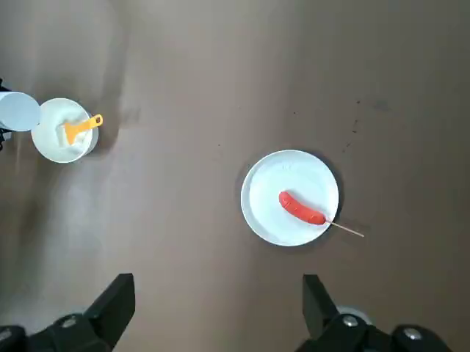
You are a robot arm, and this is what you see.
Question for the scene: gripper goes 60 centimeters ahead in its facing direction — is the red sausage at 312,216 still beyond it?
No
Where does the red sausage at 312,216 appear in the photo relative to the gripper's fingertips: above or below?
The red sausage at 312,216 appears above the gripper's fingertips in the photo.
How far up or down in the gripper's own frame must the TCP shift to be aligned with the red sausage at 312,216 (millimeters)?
Move the gripper 61 millimeters down.
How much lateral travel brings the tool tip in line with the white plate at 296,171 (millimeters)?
Something like 122 millimeters to the right.
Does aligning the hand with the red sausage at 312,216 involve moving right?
Yes
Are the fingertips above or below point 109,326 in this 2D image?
In the 2D image, the fingertips are above point 109,326.
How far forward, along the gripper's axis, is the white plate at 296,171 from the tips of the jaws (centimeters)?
Around 39 centimeters to go.
